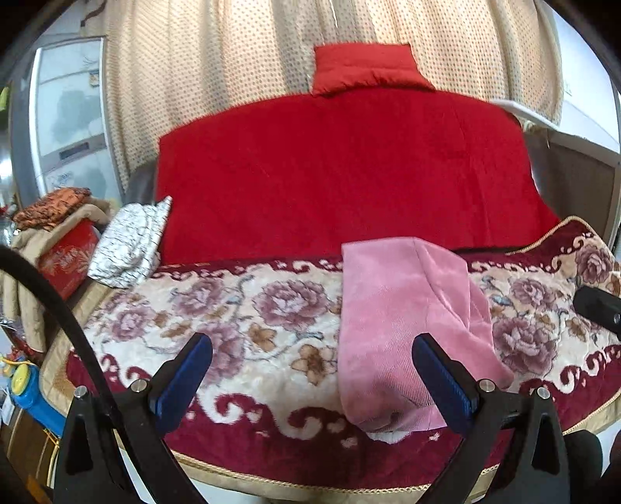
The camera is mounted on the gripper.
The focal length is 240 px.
How far back from the lens is point (135, 154), in metres? Approx. 0.933 m
Tell me which of point (501, 275) and point (414, 244) is more distant from the lens. Point (501, 275)
Estimate the camera's range to point (239, 146). Answer in metres. Approx. 0.689 m
Tell me the distance from the viewpoint to point (446, 139). Answer in metres. Approx. 0.560 m
